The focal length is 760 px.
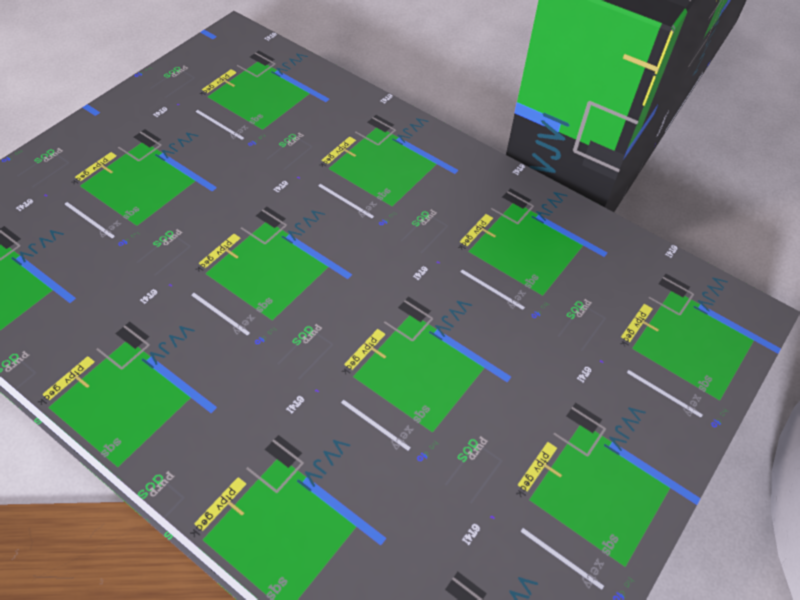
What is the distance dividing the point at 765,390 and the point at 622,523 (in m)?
0.09

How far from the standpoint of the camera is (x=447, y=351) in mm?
201

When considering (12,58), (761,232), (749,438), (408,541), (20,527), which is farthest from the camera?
(12,58)

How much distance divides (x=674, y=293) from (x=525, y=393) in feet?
0.19

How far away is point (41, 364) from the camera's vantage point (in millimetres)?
194

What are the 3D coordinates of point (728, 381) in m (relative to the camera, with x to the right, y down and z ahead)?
(0.087, 0.022, 0.199)

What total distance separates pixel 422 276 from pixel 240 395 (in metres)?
0.06

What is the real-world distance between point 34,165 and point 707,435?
0.21 meters

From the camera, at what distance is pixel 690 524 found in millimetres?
209

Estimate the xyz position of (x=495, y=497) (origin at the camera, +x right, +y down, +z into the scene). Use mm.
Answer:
(23, 47, 178)

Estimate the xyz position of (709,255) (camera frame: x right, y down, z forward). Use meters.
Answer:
(0.109, -0.016, 0.266)

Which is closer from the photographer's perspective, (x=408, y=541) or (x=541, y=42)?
(x=408, y=541)

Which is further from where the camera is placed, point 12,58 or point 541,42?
point 12,58

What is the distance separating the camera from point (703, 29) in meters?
0.24

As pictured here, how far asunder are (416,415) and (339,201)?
0.247 feet

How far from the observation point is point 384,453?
0.18 meters

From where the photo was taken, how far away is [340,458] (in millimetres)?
183

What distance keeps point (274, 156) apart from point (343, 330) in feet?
0.23

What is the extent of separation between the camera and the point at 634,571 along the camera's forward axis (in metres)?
0.17

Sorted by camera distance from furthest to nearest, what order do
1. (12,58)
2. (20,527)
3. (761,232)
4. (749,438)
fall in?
(12,58)
(761,232)
(749,438)
(20,527)

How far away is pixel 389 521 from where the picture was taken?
17.4cm

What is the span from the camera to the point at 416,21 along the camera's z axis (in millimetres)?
339
